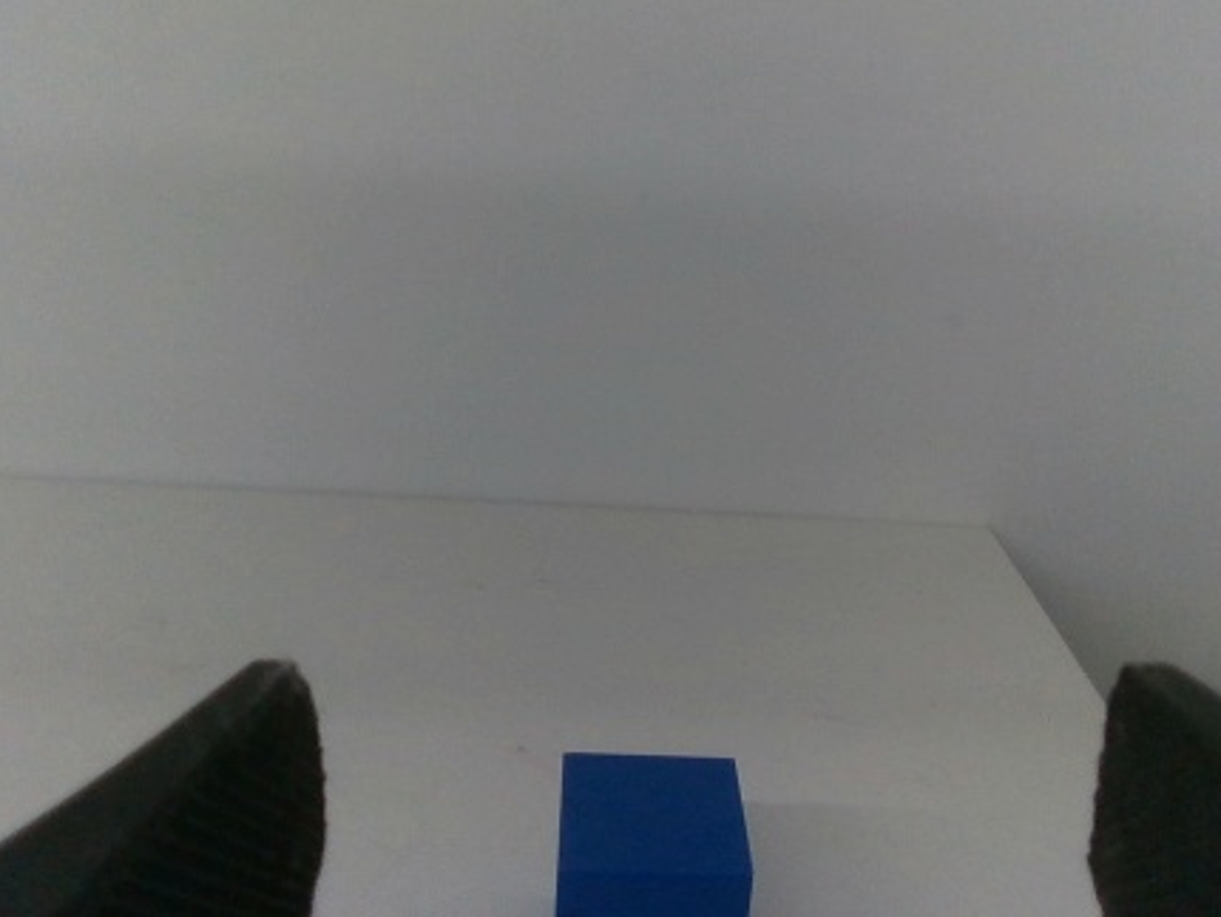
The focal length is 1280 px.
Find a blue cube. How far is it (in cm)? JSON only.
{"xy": [654, 861], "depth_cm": 32.9}
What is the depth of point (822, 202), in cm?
63.0
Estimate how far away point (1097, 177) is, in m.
0.63
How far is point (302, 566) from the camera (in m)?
0.58
